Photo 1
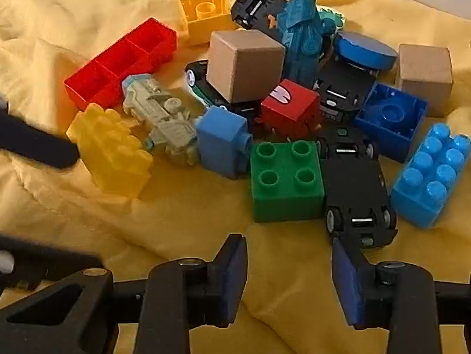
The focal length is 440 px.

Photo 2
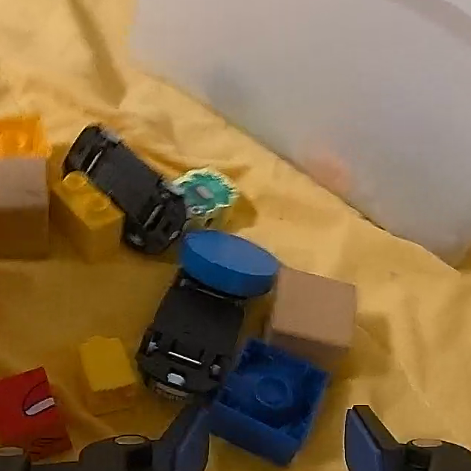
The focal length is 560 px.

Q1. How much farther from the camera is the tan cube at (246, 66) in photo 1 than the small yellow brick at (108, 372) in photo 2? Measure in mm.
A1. 41

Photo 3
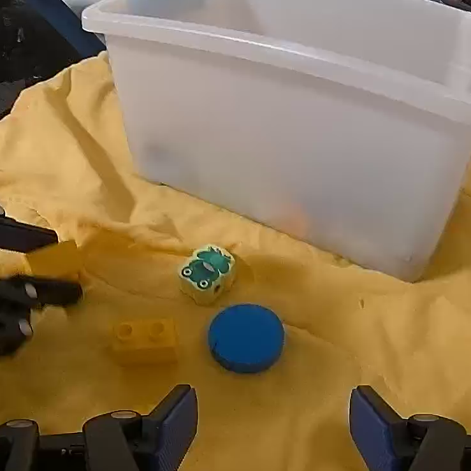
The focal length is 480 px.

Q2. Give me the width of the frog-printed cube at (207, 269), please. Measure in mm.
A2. 33

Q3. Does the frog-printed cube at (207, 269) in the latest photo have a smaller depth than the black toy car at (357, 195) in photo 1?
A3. no

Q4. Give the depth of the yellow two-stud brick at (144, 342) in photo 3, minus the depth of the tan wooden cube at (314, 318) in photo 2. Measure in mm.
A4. 32

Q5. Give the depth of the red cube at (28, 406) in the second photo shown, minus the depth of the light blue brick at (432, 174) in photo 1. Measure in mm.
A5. -47

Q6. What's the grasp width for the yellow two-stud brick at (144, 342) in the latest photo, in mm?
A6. 22

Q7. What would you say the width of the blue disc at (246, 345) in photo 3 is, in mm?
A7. 39

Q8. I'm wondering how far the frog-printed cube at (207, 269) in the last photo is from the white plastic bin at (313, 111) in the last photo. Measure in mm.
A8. 101

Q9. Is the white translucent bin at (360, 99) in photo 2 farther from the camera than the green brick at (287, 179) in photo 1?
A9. yes

